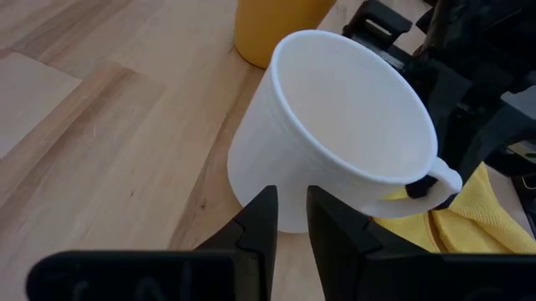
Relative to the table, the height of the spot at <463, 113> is 3.1 inches.
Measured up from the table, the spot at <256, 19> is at 1.6 inches.
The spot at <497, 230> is 0.8 inches above the table.
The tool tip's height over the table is 2.6 inches.
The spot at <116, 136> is 0.0 inches above the table.
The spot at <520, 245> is 0.9 inches above the table.
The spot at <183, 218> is 0.0 inches above the table.
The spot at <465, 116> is 3.2 inches above the table.
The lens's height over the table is 6.2 inches.
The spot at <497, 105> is 3.7 inches above the table.
